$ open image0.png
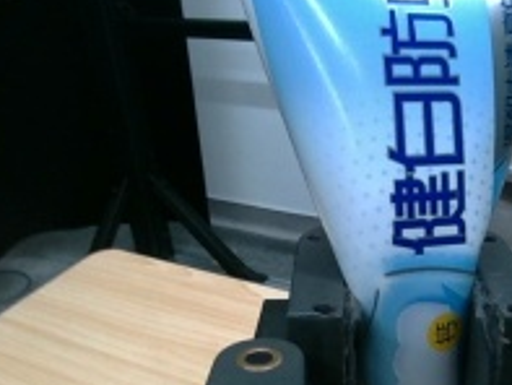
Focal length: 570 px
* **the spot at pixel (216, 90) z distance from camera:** 6.0 feet.
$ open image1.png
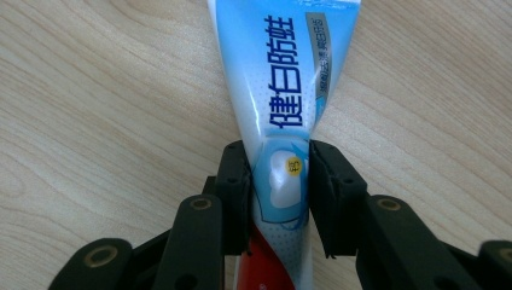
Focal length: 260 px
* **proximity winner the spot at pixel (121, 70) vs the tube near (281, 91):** The tube near (281, 91).
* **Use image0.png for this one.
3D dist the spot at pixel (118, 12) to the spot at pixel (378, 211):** 5.1 feet.
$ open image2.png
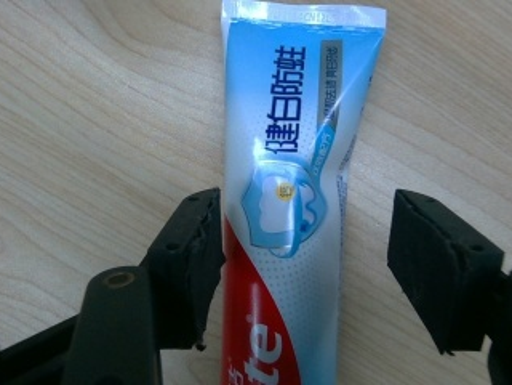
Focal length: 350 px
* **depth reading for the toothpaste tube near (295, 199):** 0.3 feet.
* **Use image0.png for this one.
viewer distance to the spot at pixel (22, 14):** 4.9 feet.
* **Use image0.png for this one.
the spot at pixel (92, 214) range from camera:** 5.8 feet.
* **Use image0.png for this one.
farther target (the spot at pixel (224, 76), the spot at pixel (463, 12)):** The spot at pixel (224, 76).
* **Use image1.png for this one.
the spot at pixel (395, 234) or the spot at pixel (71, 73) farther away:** The spot at pixel (71, 73).
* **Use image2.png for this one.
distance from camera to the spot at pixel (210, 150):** 0.4 feet.
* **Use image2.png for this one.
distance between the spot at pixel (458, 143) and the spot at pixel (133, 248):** 0.4 feet.
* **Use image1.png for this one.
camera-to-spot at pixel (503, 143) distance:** 0.4 feet.
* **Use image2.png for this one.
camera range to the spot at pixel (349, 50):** 0.4 feet.
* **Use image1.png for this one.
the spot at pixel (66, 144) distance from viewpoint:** 0.4 feet.
